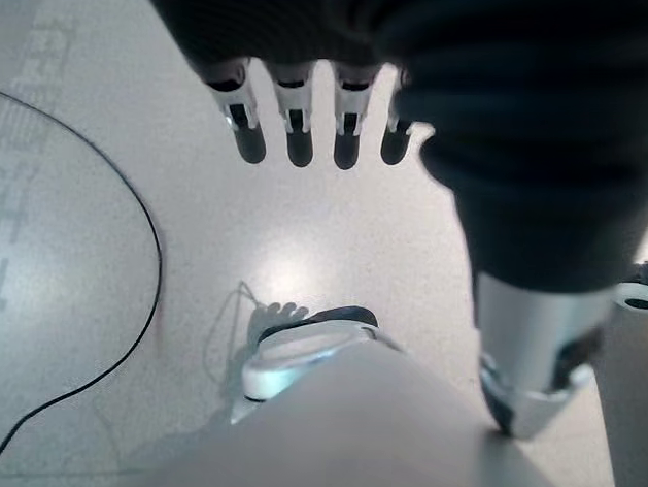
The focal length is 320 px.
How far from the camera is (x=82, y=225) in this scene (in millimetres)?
528

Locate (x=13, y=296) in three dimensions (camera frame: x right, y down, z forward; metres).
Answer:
(-0.464, 0.080, 0.484)

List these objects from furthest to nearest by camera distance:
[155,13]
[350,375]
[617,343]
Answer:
[155,13], [617,343], [350,375]

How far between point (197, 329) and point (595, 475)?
72.1 centimetres

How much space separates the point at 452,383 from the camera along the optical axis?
0.528 metres

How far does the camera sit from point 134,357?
1.561 feet

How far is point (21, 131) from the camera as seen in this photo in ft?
1.852

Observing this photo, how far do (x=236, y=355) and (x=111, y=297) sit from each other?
0.692 feet

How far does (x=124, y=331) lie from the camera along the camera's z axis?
19.13 inches

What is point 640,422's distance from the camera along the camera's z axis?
0.555 metres

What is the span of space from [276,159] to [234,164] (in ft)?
0.255

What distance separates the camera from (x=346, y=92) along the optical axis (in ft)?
0.497

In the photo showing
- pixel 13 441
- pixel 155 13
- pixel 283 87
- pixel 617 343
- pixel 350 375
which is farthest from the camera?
pixel 155 13

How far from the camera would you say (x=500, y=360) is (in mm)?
84

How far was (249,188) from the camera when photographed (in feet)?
1.937

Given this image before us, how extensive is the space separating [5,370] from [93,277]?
170 mm

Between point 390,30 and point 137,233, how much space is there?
0.569 m

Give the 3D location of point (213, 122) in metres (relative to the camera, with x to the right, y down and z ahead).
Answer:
(-0.206, -0.226, 0.623)

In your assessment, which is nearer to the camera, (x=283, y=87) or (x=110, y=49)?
(x=283, y=87)

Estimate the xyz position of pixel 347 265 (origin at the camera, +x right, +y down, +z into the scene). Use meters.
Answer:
(0.043, 0.040, 0.569)

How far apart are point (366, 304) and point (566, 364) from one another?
1.572ft

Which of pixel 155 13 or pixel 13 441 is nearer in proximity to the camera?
pixel 13 441

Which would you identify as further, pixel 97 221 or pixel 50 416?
pixel 97 221
